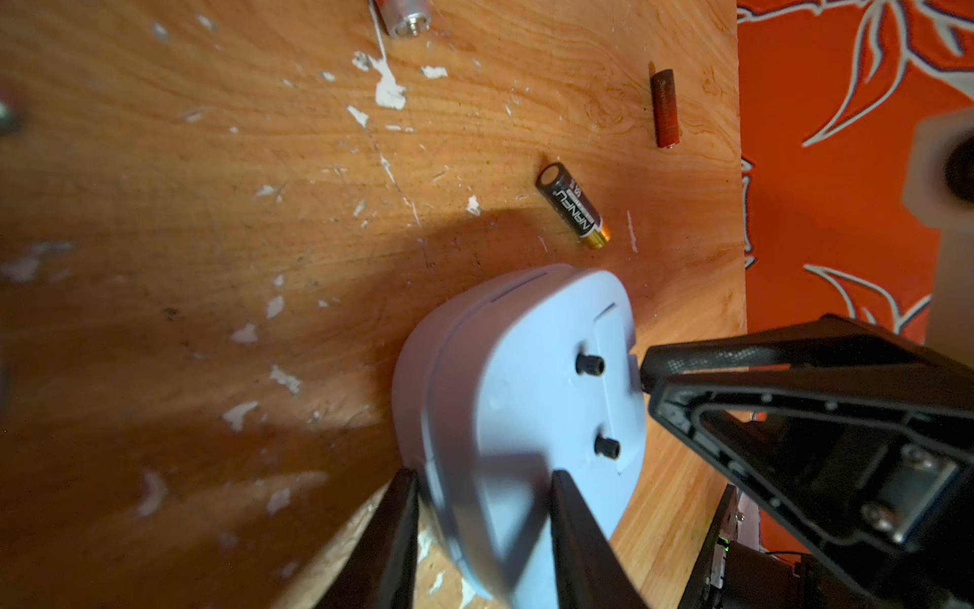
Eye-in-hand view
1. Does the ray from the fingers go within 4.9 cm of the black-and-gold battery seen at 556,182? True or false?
False.
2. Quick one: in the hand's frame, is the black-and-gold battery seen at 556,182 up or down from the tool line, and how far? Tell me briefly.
Move the gripper 0.062 m up.
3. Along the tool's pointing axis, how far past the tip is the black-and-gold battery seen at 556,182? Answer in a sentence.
Counting only the direction the gripper points, the black-and-gold battery seen at 556,182 is ahead of the jaw tips by 0.088 m.
